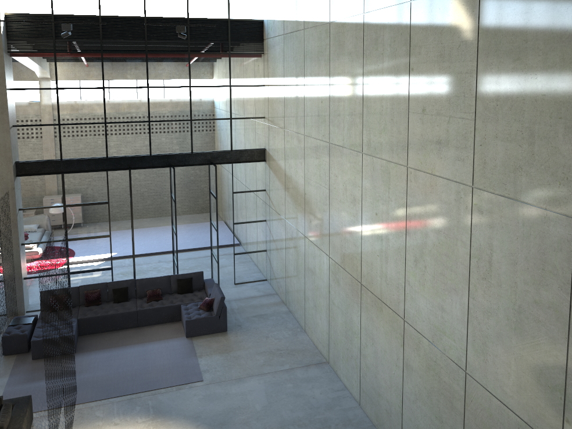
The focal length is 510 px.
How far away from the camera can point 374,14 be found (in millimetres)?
7564

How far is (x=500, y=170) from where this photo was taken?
5.46 metres

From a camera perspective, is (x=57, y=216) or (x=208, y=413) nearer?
(x=208, y=413)

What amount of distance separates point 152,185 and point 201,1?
33.6 ft

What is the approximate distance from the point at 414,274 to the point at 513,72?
10.8 ft

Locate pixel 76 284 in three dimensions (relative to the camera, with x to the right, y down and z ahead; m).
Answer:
(-5.41, 1.78, 13.52)

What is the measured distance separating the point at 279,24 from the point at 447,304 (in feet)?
26.6

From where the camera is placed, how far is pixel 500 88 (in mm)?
5277

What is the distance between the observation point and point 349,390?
1012 centimetres

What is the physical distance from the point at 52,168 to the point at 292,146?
19.7ft

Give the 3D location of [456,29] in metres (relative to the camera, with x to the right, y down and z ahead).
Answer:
(2.02, -2.18, 5.81)

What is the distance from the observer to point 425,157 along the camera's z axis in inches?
266

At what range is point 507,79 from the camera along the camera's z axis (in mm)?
5158

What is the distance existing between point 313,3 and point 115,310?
8.32m

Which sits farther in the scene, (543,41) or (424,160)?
(424,160)

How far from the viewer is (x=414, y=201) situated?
7158mm

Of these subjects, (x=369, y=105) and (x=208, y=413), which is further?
(x=208, y=413)

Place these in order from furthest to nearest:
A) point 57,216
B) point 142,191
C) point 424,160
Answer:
1. point 142,191
2. point 57,216
3. point 424,160

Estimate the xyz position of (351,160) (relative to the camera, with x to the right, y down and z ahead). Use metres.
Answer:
(1.15, -0.94, 8.94)

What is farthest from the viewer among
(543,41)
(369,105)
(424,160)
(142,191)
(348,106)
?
(142,191)

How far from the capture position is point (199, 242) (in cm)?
1819

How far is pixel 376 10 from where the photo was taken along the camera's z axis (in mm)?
7520

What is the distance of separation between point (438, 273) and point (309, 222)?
15.5 feet
